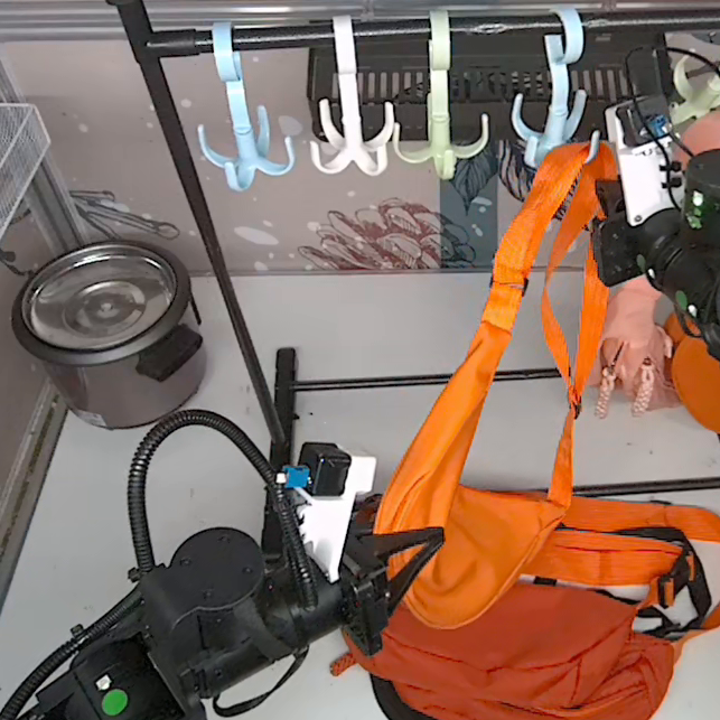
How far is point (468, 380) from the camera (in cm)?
63.3
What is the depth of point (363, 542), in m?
0.60
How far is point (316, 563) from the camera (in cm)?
58.5
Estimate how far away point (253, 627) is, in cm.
48.5
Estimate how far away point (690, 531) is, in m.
0.96
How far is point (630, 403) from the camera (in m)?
0.89
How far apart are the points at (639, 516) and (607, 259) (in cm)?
42.5
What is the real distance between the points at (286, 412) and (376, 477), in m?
0.50
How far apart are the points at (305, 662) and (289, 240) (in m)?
0.76
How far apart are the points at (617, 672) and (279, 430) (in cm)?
47.0
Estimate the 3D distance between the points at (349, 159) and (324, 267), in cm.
60.5
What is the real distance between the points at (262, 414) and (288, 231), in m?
0.36
